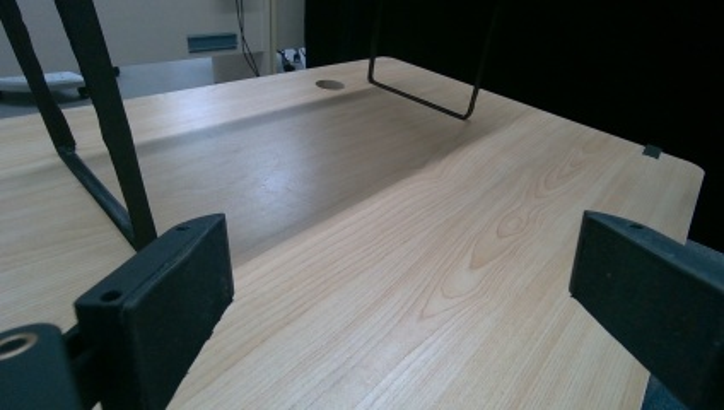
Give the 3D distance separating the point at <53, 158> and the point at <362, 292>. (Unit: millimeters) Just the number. 396
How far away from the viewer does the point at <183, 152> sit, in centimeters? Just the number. 47.5
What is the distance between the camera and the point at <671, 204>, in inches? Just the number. 20.5
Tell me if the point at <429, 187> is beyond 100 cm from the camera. nope
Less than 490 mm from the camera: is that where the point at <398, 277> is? yep
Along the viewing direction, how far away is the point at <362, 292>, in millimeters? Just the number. 322
